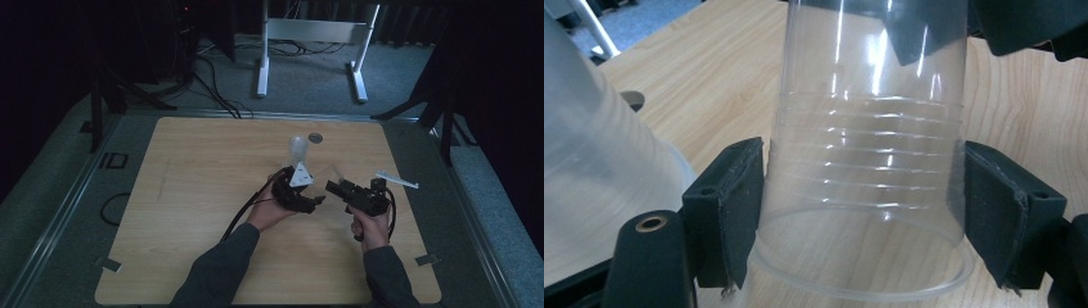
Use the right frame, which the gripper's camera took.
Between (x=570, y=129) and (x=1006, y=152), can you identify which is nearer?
(x=570, y=129)

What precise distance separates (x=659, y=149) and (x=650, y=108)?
22.0 cm

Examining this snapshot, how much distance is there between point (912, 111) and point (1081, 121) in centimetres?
25.0

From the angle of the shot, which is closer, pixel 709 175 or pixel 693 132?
pixel 709 175

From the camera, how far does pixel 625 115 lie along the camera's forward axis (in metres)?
0.10

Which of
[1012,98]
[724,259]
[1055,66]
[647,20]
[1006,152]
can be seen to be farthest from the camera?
[647,20]

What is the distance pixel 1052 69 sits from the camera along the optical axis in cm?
28.5

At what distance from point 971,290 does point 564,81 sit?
19.5cm

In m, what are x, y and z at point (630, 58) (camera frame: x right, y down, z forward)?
(-0.211, -0.110, 0.364)

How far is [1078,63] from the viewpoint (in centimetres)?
28.8

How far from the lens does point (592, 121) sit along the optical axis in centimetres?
8.3

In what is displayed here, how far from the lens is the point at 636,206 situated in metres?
0.10

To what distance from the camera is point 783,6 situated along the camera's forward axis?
42.1cm

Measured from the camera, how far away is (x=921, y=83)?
0.08 metres

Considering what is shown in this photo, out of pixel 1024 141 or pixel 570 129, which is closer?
pixel 570 129

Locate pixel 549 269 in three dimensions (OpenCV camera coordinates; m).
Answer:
(-0.070, 0.030, 0.085)

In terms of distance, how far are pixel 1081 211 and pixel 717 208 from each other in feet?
0.75

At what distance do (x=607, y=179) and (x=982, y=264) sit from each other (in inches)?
7.32

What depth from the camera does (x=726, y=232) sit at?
7.2cm

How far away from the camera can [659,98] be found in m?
0.31

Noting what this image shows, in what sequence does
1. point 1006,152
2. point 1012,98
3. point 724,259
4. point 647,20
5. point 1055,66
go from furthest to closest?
point 647,20, point 1055,66, point 1012,98, point 1006,152, point 724,259

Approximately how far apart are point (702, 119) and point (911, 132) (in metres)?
0.24

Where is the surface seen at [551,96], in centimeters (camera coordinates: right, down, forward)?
(-6.0, -1.3, 7.3)
